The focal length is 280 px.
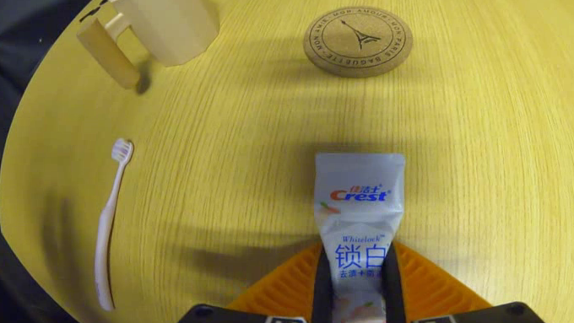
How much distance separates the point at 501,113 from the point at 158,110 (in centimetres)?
29.9

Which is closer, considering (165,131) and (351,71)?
(351,71)

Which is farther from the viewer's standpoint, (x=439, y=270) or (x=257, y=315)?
(x=439, y=270)

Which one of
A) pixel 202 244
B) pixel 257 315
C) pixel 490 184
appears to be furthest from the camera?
pixel 202 244

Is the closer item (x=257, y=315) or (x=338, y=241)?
(x=257, y=315)

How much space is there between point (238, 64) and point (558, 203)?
30.0cm

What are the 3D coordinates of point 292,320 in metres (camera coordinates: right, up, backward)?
(-0.002, -0.062, -0.079)

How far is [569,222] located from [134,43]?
51.8 cm

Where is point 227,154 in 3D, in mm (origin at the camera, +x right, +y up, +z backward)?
(-45, 5, -201)

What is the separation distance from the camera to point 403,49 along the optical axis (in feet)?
0.643

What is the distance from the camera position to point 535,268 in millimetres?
115

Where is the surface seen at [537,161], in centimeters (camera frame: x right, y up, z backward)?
(18.0, -0.7, -13.7)

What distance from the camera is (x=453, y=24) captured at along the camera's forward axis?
0.634 ft

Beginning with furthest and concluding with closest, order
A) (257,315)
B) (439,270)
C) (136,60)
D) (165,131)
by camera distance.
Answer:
1. (136,60)
2. (165,131)
3. (439,270)
4. (257,315)

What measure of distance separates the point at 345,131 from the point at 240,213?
9.8 centimetres

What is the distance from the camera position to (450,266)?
13.7 centimetres

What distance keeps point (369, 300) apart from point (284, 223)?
0.079 metres

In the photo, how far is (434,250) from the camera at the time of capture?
144 mm

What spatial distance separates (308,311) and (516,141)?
188mm

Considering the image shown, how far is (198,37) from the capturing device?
23.5 centimetres

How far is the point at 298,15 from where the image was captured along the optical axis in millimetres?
240

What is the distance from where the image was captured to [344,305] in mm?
115

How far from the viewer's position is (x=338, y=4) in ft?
0.770
